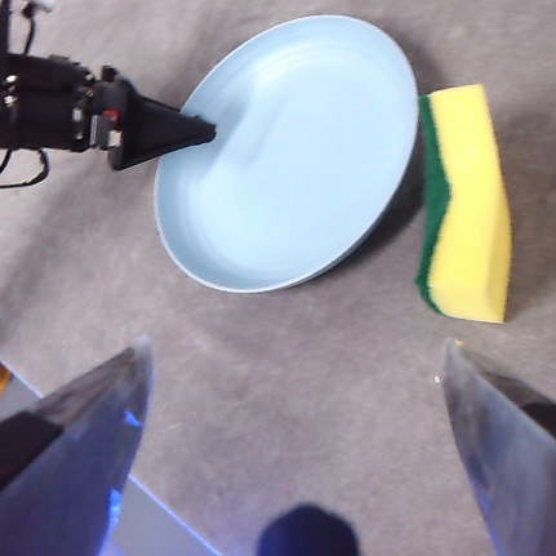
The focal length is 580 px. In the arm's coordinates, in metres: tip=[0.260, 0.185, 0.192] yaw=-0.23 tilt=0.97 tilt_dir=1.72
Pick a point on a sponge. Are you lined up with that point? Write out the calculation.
Sponge: pixel (462, 279)
Where the gripper would land if lowered vertically: (477, 467)
Error right in the picture ≈ 0.018 m (as if seen from straight overhead; perspective puts the point's pixel left of the landing spot)
Error up in the picture ≈ 0.065 m
Picture right, in the arm's axes = (cos(yaw), sin(yaw)) = (cos(-0.23), sin(-0.23)) = (0.974, -0.228)
Picture up, in the arm's axes = (-sin(yaw), cos(yaw)) = (0.228, 0.974)
Move = error right × picture right + error up × picture up = 0.018 × (0.974, -0.228) + 0.065 × (0.228, 0.974) = (0.032, 0.059) m
Target = tip + move = (0.260, 0.185) + (0.032, 0.059) = (0.292, 0.244) m
Distance to move = √(0.032² + 0.059²) = 0.067 m
Lined up (within 0.02 m)? 0.067 ≥ 0.02, so no
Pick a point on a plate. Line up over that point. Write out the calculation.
Plate: pixel (261, 207)
Where the gripper would land if lowered vertically: (477, 467)
Error right in the picture ≈ -0.120 m
Error up in the picture ≈ 0.174 m
Picture right, in the arm's axes = (cos(yaw), sin(yaw)) = (cos(-0.23), sin(-0.23)) = (0.974, -0.228)
Picture up, in the arm's axes = (-sin(yaw), cos(yaw)) = (0.228, 0.974)
Move = error right × picture right + error up × picture up = -0.120 × (0.974, -0.228) + 0.174 × (0.228, 0.974) = (-0.077, 0.197) m
Target = tip + move = (0.260, 0.185) + (-0.077, 0.197) = (0.183, 0.382) m
Distance to move = √((-0.077)² + 0.197²) = 0.212 m
Lined up to begin with (within 0.02 m)? 0.212 ≥ 0.02, so no
